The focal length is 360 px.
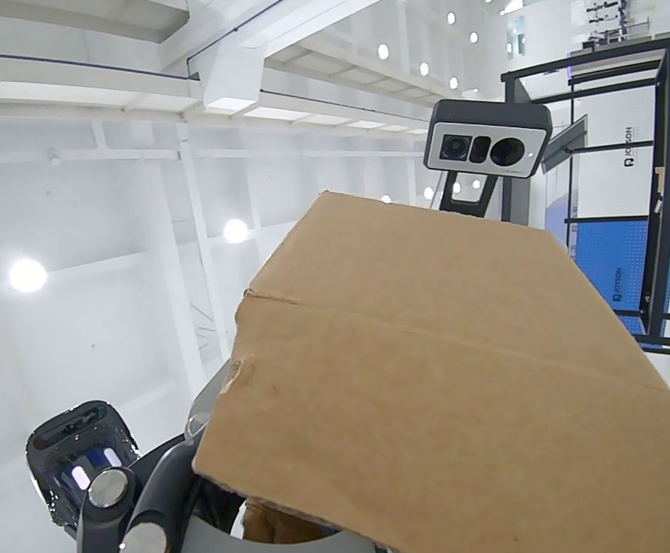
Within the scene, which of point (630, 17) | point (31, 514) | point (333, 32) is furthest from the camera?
point (333, 32)

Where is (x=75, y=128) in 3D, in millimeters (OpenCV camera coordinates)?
(-2384, -1360, 3128)

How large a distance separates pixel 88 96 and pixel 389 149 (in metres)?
3.98

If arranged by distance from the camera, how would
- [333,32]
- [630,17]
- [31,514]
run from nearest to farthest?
1. [31,514]
2. [630,17]
3. [333,32]

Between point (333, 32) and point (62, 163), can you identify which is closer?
point (62, 163)

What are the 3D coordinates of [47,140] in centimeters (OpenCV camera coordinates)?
(-255.4, -121.6, 298.7)

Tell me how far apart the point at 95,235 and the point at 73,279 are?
1.541 feet

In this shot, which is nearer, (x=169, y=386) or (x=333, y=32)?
(x=169, y=386)

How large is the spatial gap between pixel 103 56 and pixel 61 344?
9.113 feet

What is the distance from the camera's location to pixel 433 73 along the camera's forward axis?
553.0cm

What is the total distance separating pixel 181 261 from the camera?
3.63 m

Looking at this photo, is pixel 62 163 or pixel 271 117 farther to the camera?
pixel 271 117

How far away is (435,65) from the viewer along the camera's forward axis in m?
5.45

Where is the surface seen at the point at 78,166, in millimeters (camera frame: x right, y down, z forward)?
(-2386, -1016, 3154)

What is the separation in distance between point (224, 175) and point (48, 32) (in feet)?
6.33

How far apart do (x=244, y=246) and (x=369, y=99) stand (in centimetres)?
293.3

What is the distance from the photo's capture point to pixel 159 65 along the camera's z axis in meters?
3.76

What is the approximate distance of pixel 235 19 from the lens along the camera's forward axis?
3406 millimetres

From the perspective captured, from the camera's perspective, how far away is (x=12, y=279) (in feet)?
9.28

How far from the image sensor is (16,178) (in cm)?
283.7

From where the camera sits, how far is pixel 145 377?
11.752 ft

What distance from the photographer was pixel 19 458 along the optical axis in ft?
9.44

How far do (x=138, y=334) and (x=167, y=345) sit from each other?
30.9cm
